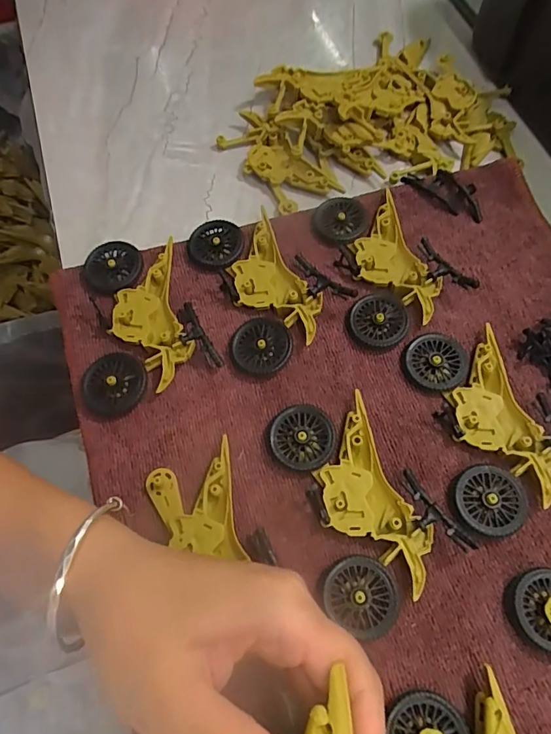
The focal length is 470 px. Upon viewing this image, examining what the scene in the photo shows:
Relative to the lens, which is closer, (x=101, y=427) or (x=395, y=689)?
(x=395, y=689)

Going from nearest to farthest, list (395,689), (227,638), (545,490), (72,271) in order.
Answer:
(227,638), (395,689), (545,490), (72,271)

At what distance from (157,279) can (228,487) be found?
0.14 m

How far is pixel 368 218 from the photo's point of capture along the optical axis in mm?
326

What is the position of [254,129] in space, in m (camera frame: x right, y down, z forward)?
(-0.016, -0.180, 0.358)

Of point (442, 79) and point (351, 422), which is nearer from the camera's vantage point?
point (351, 422)

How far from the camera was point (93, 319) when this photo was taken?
0.974 feet

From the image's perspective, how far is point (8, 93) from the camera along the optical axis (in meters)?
0.57

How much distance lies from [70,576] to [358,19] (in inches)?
19.58

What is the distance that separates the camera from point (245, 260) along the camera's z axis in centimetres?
31.0

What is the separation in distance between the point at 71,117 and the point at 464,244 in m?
0.32

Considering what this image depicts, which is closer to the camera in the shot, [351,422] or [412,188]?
[351,422]

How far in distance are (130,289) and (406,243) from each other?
186mm

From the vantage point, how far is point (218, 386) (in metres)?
0.28

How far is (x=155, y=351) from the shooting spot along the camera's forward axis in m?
0.28

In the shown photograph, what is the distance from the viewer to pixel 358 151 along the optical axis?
0.35m

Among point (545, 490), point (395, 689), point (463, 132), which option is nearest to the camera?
point (395, 689)

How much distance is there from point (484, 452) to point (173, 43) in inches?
16.21

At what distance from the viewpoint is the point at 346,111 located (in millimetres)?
336

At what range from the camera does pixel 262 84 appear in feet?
1.21

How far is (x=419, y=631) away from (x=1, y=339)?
0.39 metres

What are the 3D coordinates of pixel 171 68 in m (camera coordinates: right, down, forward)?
(-0.088, -0.253, 0.401)

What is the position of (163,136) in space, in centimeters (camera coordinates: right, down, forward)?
(-8.7, -18.0, 36.8)
